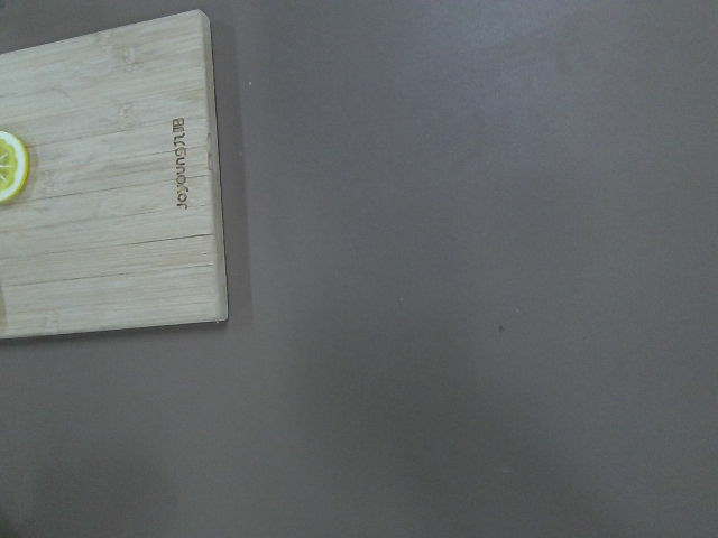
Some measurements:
> Next, the distance between the surface at (248, 216) and the surface at (226, 290). Report lengths in centimeters.
5.9
> How far does the camera sit from the surface at (276, 131) (centimeters)?
39.6
> camera to the surface at (349, 138) distance pls
Report lengths in centimeters.
38.3
> What distance is there between the surface at (383, 195) and the surface at (121, 25) (centimeters)?
26.1
> How far from the camera would you say the surface at (211, 405) is (centimeters)?
39.6
